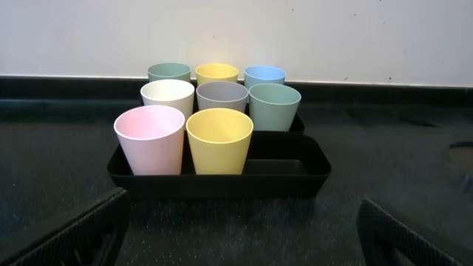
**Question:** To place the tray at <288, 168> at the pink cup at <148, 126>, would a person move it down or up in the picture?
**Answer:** up

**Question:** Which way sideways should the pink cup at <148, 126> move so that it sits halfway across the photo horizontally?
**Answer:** right

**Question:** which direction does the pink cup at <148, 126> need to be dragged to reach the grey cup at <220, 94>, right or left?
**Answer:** right

